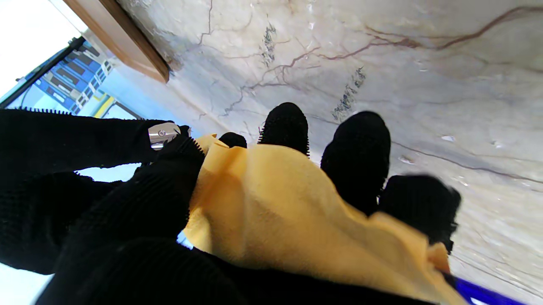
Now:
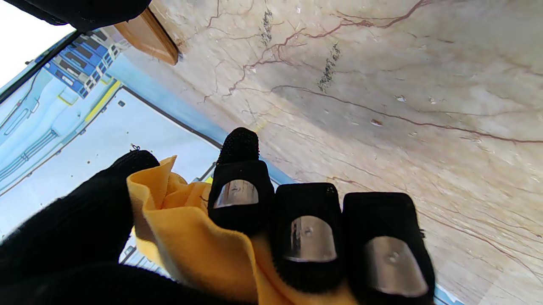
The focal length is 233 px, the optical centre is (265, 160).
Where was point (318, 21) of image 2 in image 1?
[338, 39]
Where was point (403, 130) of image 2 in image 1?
[445, 172]
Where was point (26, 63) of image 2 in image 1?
[17, 80]
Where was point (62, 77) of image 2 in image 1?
[54, 94]
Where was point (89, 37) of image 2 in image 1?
[81, 53]
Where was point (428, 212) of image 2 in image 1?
[463, 256]
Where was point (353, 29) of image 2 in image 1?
[387, 50]
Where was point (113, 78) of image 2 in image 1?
[106, 94]
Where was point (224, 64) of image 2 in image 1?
[219, 84]
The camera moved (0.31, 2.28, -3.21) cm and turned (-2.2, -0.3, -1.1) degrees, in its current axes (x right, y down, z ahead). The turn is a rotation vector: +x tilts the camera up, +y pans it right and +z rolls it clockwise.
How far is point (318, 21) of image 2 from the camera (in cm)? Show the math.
In image 1: (338, 39)
Lens distortion: small
Without the rotation = (338, 39) rotated by (2.2, 0.3, 1.1) degrees = (343, 29)
Disparity in x = 343 - 318 = 25 px
Pixels from centre = 343 - 265 = 78 px
Depth = (focal length · move right - pixels from centre · move ahead) / disparity = (233 · 0.31 - 78 · (-3.21)) / 25 = (72.23 - (-250.38)) / 25 = 322.61 / 25 = 12.9 cm
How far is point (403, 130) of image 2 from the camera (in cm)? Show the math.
In image 1: (445, 172)
Lens distortion: small
Without the rotation = (445, 172) rotated by (2.2, 0.3, 1.1) degrees = (446, 167)
Disparity in x = 446 - 403 = 43 px
Pixels from centre = 446 - 265 = 181 px
Depth = (focal length · move right - pixels from centre · move ahead) / disparity = (233 · 0.31 - 181 · (-3.21)) / 43 = (72.23 - (-581.01)) / 43 = 653.24 / 43 = 15.2 cm
